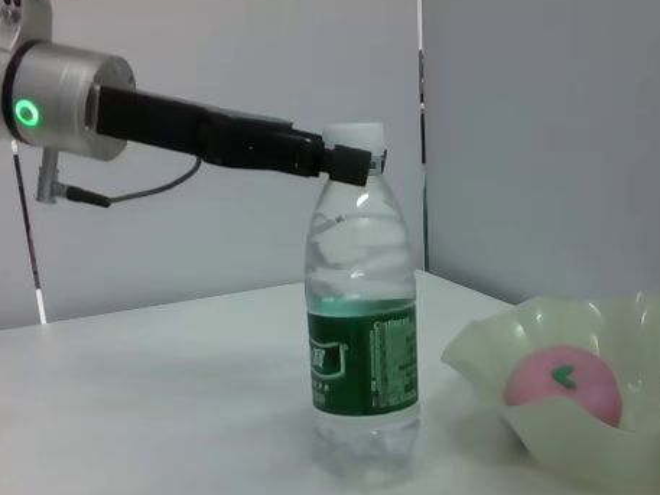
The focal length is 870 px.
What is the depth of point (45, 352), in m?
0.716
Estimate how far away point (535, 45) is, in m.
0.723
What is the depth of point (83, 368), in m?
0.673
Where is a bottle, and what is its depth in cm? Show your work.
Location: (360, 256)
Edges: (355, 125), (366, 481)
Size in pixels = sqrt((366 - 355)**2 + (481 - 125)**2) = 356 px
Physical size ~ 19.3 cm
Distance = focal length * physical size / size in pixels = 870 * 19.3 / 356 = 47.2 cm
